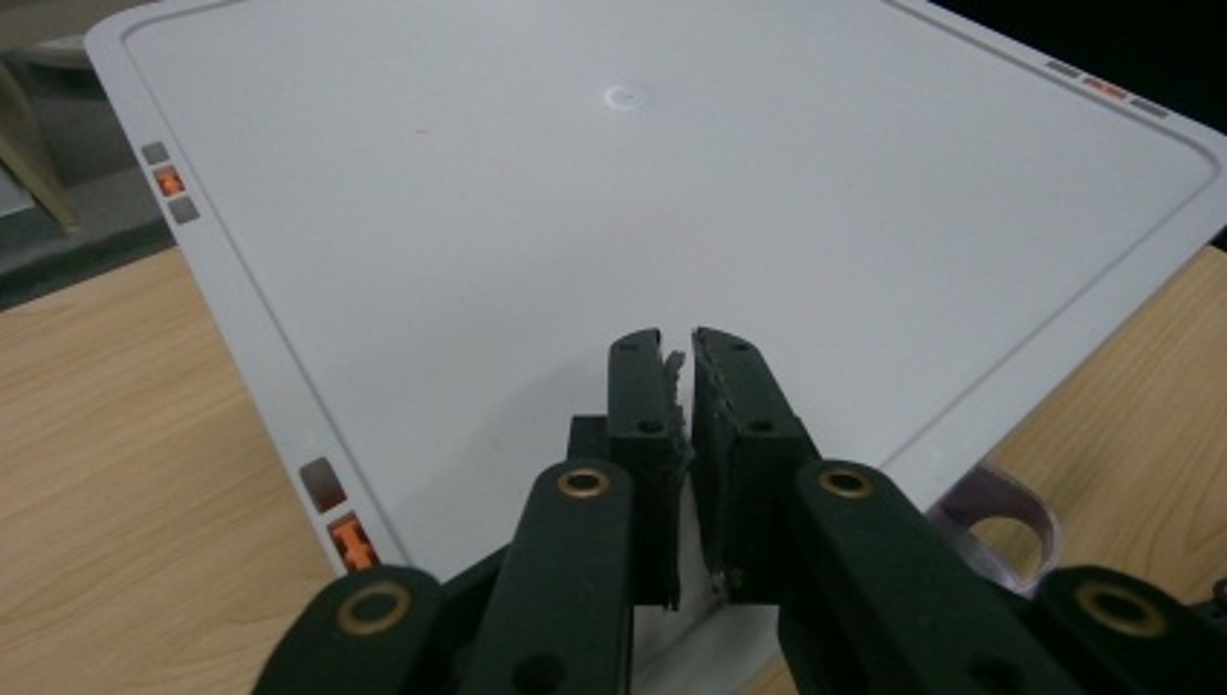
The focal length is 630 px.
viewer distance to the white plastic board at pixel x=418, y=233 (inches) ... 5.6
